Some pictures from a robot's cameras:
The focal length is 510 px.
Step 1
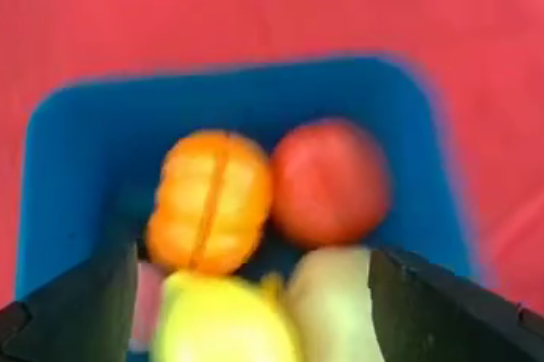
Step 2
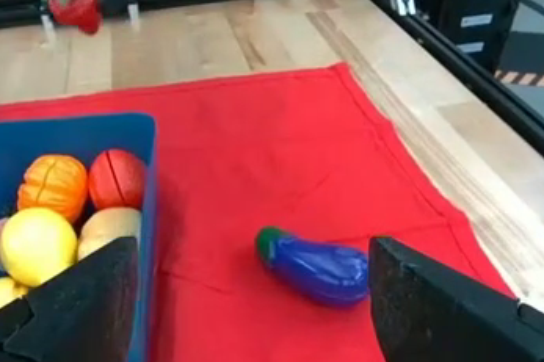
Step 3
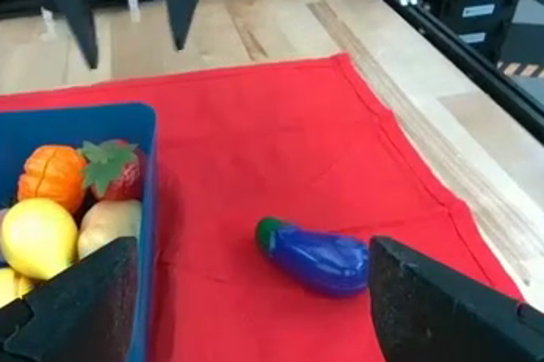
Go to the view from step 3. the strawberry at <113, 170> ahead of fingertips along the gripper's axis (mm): 182
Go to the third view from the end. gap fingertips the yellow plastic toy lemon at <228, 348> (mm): 46
